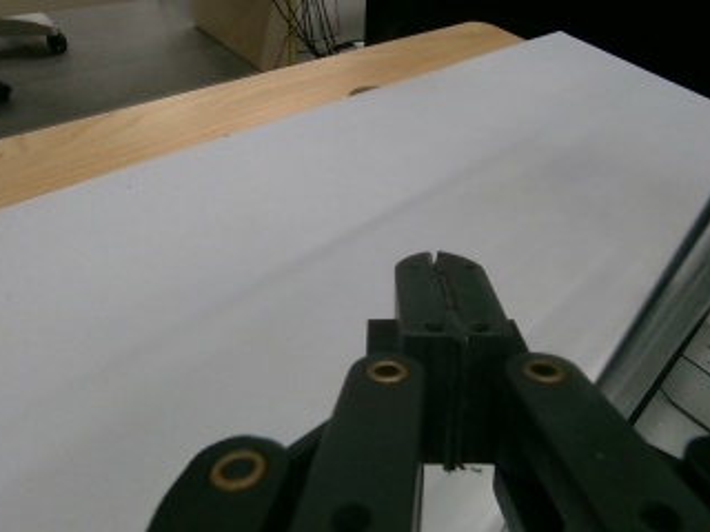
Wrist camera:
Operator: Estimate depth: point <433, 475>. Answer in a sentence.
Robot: It's 16.9 centimetres away.
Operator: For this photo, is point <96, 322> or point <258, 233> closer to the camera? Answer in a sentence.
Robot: It's point <96, 322>.
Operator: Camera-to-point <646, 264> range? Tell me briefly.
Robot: Looks like 25.7 centimetres.
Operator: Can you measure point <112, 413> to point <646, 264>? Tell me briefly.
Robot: Straight line: 26.7 centimetres.
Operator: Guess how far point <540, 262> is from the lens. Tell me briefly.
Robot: Looks like 25.1 centimetres.
